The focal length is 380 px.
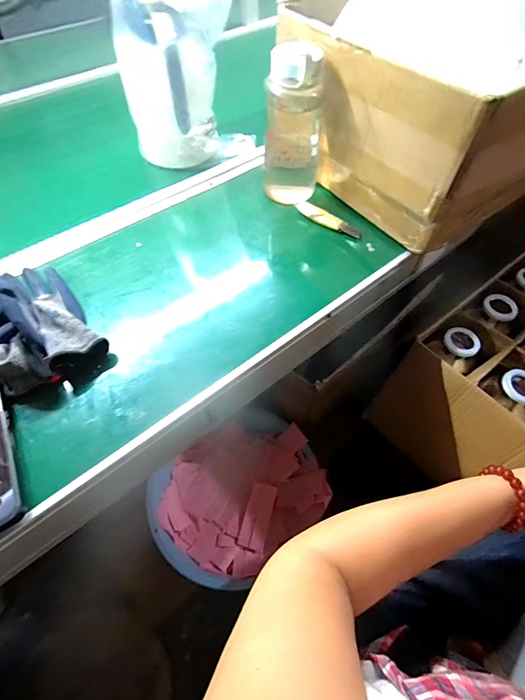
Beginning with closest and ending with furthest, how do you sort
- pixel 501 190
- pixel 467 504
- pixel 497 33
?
pixel 467 504
pixel 497 33
pixel 501 190

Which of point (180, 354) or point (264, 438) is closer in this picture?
point (180, 354)

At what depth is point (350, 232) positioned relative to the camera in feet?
1.956

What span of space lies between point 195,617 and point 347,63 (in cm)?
113.6

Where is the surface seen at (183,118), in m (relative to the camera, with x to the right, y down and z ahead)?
(-0.124, -0.365, 0.599)

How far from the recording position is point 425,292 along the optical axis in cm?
87.1

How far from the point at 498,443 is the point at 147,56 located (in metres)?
0.778

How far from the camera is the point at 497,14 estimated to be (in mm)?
514

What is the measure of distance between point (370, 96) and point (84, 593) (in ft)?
3.463

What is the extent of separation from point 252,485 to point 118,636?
0.440 meters

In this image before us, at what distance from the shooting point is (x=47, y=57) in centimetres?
109.7

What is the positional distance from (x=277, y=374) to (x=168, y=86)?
19.14 inches

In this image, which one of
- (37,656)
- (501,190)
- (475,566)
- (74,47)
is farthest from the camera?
(74,47)

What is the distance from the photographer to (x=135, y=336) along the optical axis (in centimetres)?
50.1

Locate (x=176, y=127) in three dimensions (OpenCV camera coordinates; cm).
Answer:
(-14.1, -36.6, 62.3)

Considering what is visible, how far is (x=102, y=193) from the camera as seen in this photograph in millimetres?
836

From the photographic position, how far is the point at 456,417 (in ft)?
2.083

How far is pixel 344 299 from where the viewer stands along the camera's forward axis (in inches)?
21.13

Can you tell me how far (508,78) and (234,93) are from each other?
746mm

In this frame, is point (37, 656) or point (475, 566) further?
point (37, 656)

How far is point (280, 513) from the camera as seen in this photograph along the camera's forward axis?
2.618 feet

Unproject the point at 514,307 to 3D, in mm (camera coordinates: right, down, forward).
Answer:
(465, -79, 700)

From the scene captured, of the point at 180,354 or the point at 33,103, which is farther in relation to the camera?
the point at 33,103
